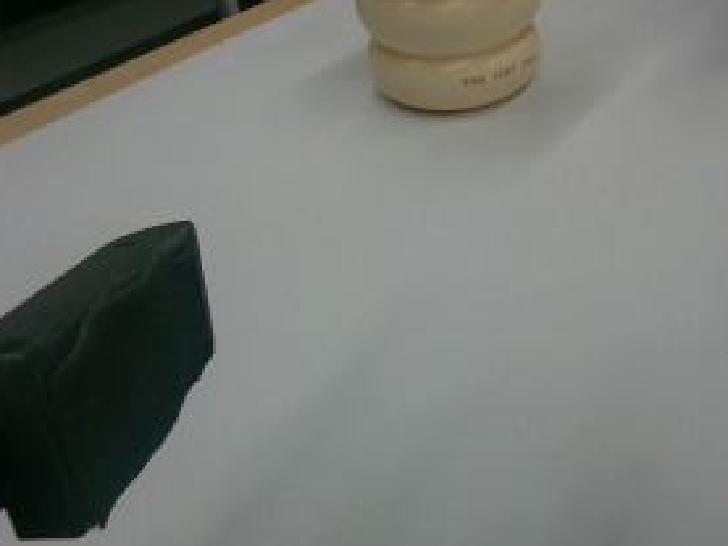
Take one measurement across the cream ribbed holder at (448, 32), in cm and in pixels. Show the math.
Physical size: about 9.4 cm
Opposite edges: (369, 34), (537, 34)
Apparent size = 537 - 369 = 168 px
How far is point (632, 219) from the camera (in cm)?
24.6
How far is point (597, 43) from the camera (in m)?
0.378
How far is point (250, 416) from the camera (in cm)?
19.2
